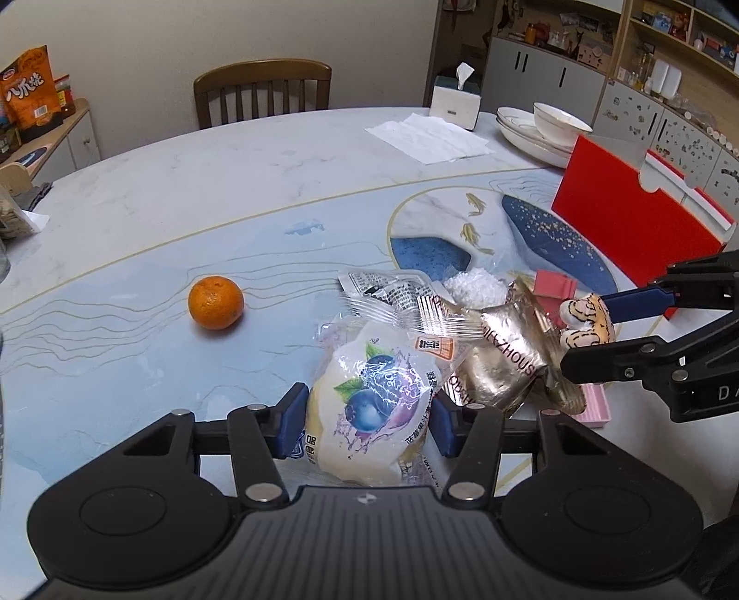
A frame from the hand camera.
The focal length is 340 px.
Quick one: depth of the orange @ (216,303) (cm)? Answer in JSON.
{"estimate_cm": 20.0}

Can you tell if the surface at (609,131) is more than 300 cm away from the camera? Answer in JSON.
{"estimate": false}

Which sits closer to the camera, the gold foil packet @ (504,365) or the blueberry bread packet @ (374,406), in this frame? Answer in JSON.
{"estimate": "blueberry bread packet"}

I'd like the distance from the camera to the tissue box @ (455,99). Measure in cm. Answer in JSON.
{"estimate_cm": 51.7}

